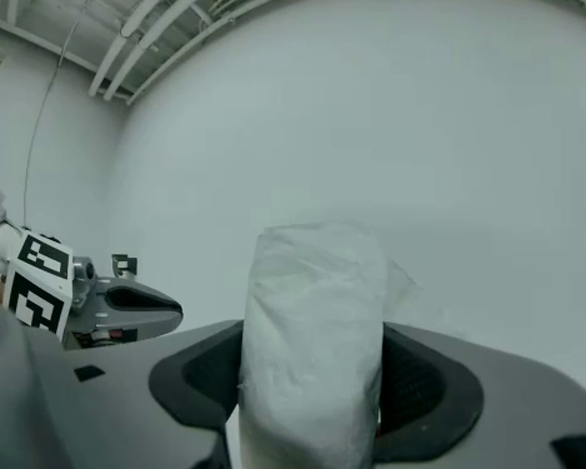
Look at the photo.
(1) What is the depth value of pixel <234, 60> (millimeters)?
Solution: About 691 mm
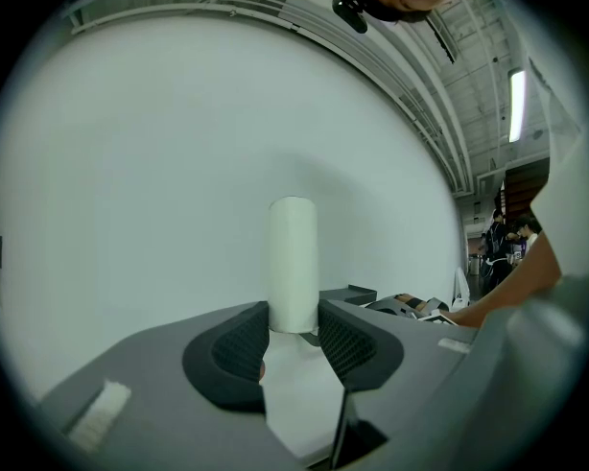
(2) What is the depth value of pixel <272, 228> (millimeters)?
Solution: About 112 mm
